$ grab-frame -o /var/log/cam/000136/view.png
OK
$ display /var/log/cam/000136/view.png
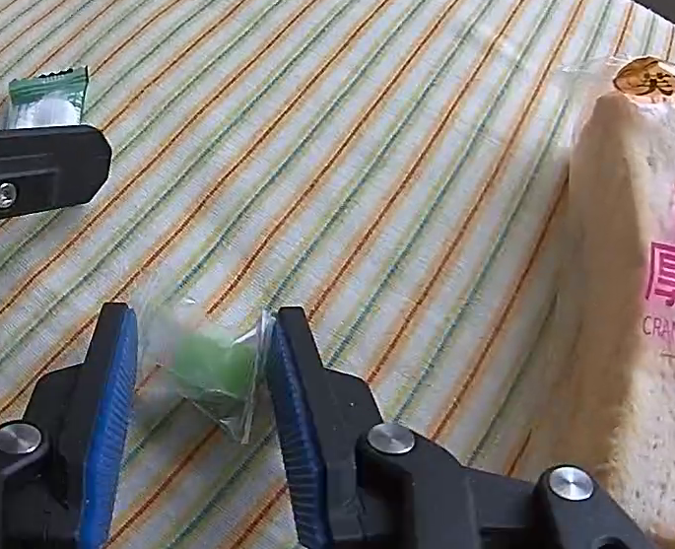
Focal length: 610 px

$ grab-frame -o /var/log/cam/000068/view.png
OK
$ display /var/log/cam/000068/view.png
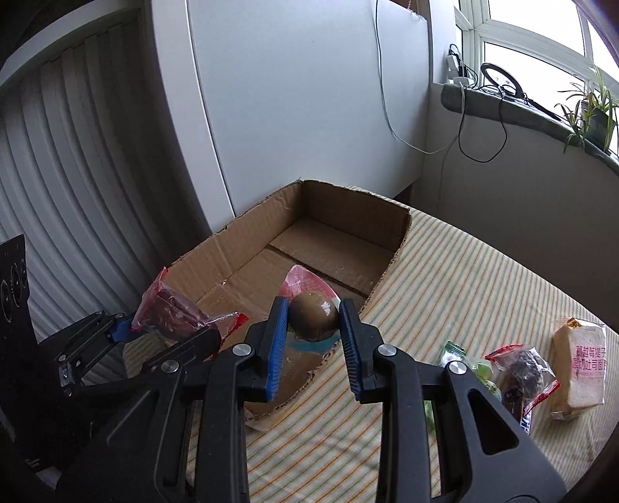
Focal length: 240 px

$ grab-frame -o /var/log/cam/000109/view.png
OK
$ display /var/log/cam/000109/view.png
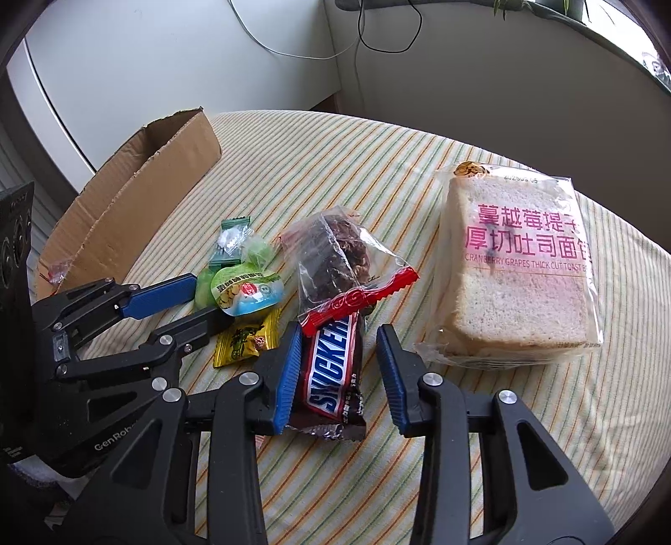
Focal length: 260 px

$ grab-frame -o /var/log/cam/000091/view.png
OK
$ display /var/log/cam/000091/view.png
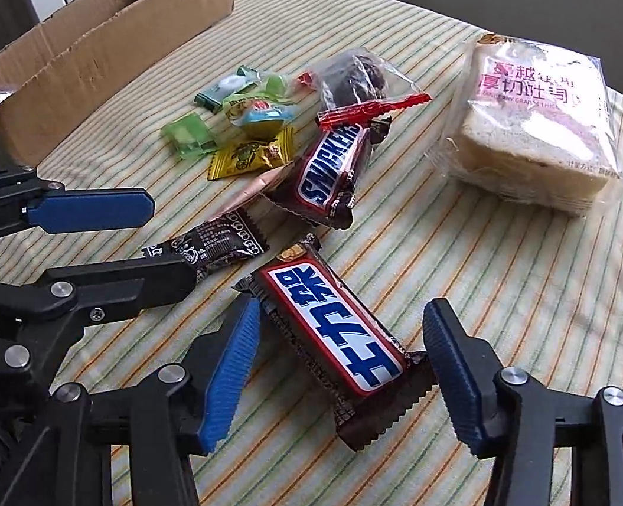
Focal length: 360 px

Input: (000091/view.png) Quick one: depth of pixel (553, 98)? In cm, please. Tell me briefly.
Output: 13.8 cm, roughly.
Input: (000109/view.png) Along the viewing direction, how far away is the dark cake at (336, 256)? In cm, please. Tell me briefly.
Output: 11.9 cm or so.
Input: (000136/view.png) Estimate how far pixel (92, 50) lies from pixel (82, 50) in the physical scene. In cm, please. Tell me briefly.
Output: ~0.3 cm
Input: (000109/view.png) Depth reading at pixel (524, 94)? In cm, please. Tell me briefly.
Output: Around 32.8 cm.
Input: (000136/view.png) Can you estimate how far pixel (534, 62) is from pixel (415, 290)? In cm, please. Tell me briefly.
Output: roughly 8.8 cm
